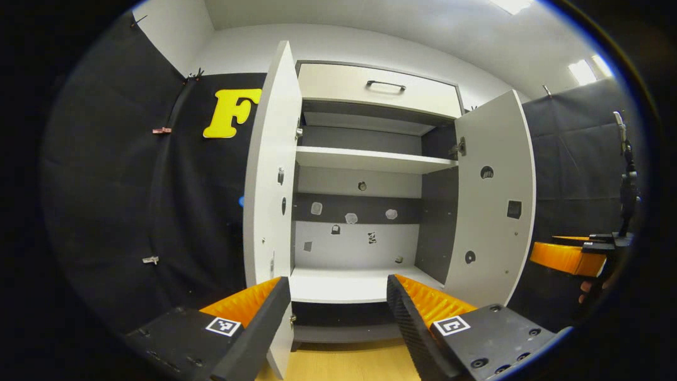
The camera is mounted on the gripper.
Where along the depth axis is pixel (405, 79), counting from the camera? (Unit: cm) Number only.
14.2
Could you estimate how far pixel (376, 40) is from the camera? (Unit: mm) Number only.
356
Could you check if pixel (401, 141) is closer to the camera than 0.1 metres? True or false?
False.
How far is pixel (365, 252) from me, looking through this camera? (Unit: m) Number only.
0.232
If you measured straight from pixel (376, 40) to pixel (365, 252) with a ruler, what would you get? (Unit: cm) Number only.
52.1
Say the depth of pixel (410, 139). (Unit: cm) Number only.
22.9
